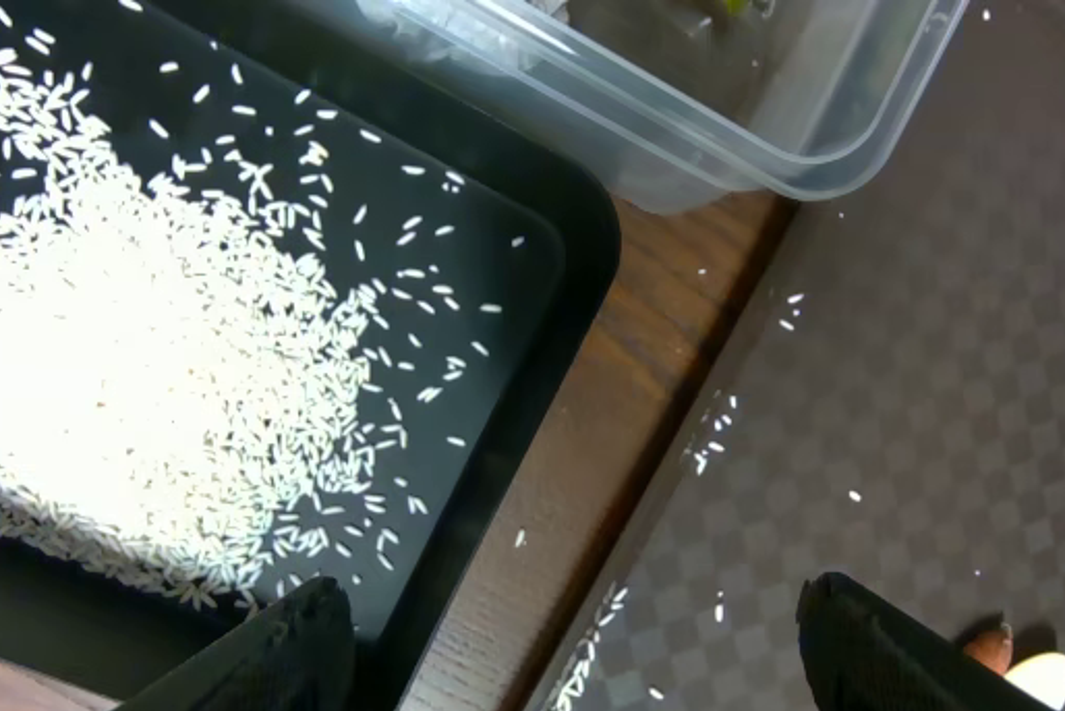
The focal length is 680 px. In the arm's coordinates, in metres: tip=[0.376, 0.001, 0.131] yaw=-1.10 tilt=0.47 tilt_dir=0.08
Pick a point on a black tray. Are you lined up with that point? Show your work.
Black tray: pixel (98, 633)
Spot straight below the gripper: (498, 476)
Error right in the picture ≈ -0.116 m
Error up in the picture ≈ -0.047 m
Picture right, in the arm's axes = (cos(yaw), sin(yaw)) = (cos(-1.10), sin(-1.10)) = (0.454, -0.891)
Picture up, in the arm's axes = (-sin(yaw), cos(yaw)) = (0.891, 0.454)
Move = error right × picture right + error up × picture up = -0.116 × (0.454, -0.891) + (-0.047) × (0.891, 0.454) = (-0.095, 0.082) m
Target = tip + move = (0.376, 0.001) + (-0.095, 0.082) = (0.281, 0.083) m
Distance to move = √((-0.095)² + 0.082²) = 0.125 m
Lined up (within 0.02 m)? 0.125 ≥ 0.02, so no
